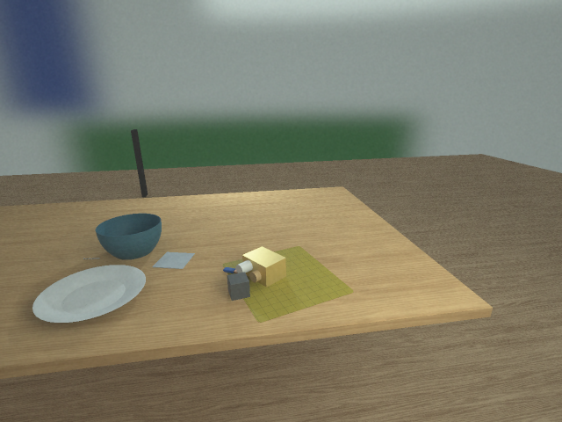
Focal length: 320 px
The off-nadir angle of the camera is 70 degrees.
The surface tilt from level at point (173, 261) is 0 degrees.
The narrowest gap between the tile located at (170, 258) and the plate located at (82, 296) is 5.0 centimetres.
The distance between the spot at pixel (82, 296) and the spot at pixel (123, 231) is 30.5 centimetres.
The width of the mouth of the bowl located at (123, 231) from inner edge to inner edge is 17.6 centimetres.
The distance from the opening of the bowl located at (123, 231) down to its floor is 8.8 centimetres.
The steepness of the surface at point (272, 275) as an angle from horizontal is 90 degrees.
